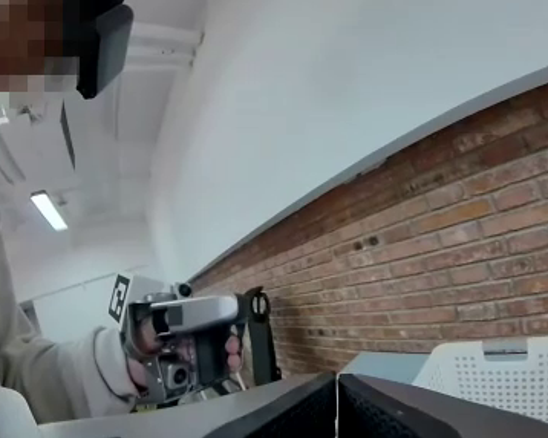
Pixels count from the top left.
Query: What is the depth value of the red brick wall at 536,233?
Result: 12.9 in
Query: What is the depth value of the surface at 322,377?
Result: 3.4 in
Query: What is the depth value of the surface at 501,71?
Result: 11.4 in
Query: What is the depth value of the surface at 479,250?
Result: 17.8 in
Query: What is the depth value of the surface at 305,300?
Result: 43.7 in
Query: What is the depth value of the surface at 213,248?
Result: 64.5 in
